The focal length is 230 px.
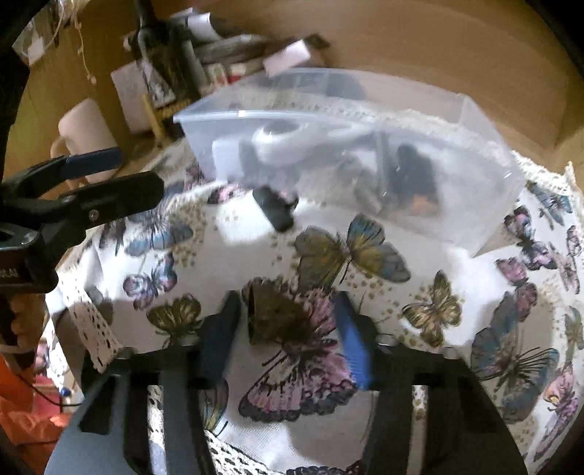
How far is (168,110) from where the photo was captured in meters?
0.25

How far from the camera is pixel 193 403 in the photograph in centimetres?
5.0

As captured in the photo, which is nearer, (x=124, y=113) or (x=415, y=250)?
(x=415, y=250)

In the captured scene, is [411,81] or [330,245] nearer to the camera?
[330,245]

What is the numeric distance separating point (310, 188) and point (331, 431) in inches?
6.10

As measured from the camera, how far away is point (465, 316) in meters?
0.10

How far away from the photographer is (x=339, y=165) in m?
0.13

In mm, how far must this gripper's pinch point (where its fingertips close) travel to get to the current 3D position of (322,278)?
25

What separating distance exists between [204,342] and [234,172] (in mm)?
146

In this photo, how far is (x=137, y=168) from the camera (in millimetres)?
284

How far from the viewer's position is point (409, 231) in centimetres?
14.3

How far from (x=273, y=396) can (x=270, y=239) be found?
0.329 feet

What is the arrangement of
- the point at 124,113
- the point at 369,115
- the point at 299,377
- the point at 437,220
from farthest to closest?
the point at 124,113 > the point at 369,115 > the point at 437,220 > the point at 299,377

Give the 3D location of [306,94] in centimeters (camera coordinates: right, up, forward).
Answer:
(2.6, 19.3, 24.9)

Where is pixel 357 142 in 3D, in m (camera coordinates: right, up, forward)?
(0.040, 0.056, 0.113)

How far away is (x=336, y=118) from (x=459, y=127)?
19.8 cm

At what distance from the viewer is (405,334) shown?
0.343 feet

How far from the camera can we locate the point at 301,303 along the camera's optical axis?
4.94 inches

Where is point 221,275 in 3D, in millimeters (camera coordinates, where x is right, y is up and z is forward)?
(-43, -21, 143)

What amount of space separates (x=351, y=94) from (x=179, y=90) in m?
0.23

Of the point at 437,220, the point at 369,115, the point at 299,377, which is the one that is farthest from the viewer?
the point at 369,115

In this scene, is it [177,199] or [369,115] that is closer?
[177,199]

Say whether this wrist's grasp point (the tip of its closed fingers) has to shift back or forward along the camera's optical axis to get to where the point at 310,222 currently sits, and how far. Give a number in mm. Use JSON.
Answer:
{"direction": "forward", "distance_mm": 30}

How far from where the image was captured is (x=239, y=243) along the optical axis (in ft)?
0.52

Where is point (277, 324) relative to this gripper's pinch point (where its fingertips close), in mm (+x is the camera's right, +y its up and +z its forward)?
(-6, -4, -22)

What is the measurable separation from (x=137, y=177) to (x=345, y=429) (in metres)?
0.15

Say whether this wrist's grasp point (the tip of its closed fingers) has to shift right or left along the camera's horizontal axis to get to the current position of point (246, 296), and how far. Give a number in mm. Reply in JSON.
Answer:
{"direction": "left", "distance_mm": 25}
